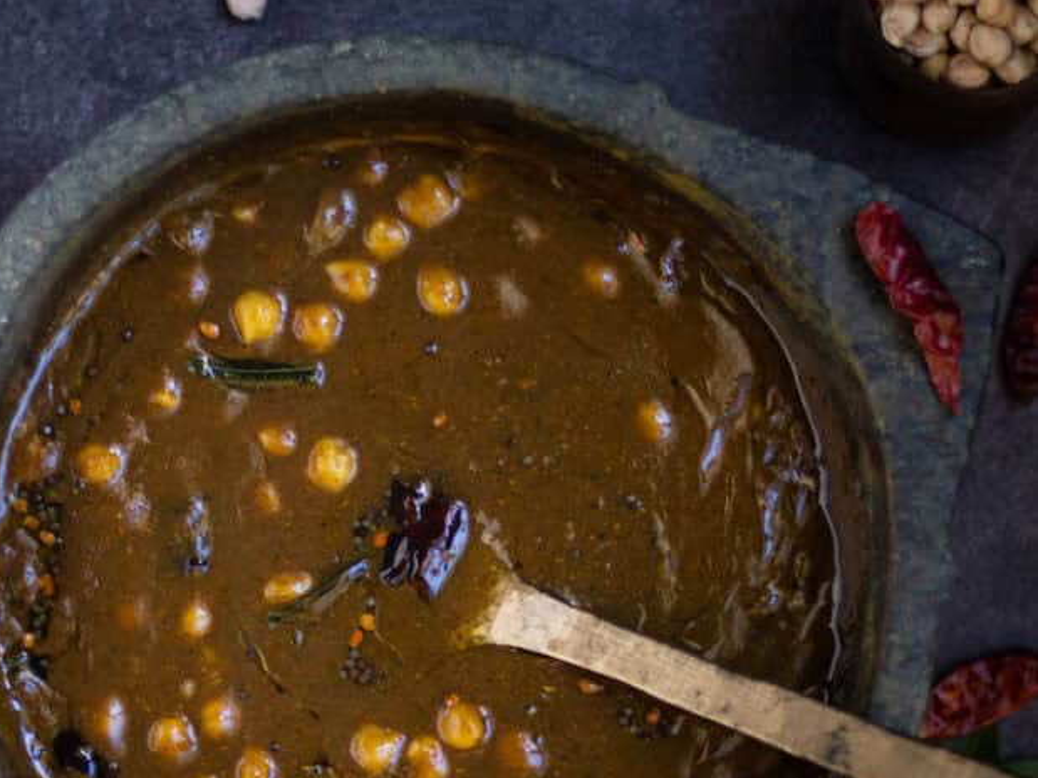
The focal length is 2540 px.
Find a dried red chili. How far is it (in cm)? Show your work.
Position in the image: (914, 294)
Endpoints: (872, 205), (958, 409)
Apparent span = sqrt((958 - 872)**2 + (409 - 205)**2) = 221 px
Real span ~ 4.6 cm
Depth = focal length * real span / apparent span = 2540 * 4.6 / 221 = 52.9 cm
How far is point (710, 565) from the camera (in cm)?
54.9
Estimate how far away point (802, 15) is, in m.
0.623
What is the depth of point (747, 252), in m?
0.537
